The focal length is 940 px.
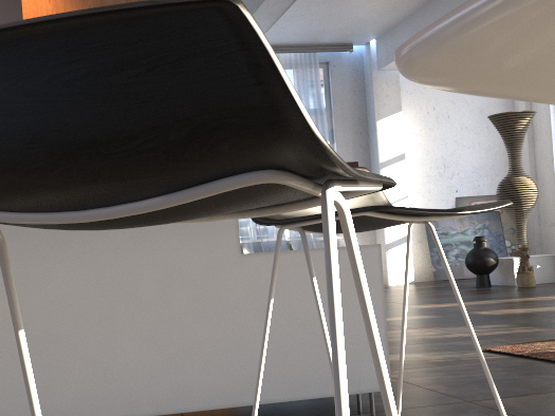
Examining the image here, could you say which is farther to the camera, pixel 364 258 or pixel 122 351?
pixel 364 258

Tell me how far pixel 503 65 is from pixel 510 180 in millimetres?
11985

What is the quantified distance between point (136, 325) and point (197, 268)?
0.30 meters

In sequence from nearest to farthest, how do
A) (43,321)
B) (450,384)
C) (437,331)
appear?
(43,321)
(450,384)
(437,331)

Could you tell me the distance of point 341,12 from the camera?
13.3 meters

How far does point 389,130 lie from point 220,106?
14901 millimetres

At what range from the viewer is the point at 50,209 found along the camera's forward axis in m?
0.71

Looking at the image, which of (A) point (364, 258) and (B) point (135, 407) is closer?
(B) point (135, 407)

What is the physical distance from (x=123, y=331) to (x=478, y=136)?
13.6 metres

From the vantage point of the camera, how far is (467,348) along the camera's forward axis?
559 cm

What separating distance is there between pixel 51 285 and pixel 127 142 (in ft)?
8.75

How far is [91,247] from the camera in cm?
326

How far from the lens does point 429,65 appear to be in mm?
1364

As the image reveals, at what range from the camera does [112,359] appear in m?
3.25

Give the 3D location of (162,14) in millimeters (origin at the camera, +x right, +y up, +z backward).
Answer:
(-78, 130, -635)

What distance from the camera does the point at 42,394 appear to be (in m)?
3.19

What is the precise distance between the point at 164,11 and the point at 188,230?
2734mm

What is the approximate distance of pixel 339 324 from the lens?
677 millimetres

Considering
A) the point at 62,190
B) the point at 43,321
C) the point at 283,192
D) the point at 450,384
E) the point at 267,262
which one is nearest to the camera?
the point at 62,190

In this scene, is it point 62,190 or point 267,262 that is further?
point 267,262

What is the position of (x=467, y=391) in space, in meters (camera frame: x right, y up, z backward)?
(0.82, -0.79, -4.02)

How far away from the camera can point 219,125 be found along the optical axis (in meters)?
0.65

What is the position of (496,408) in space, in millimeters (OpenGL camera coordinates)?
(836, -766, -3576)
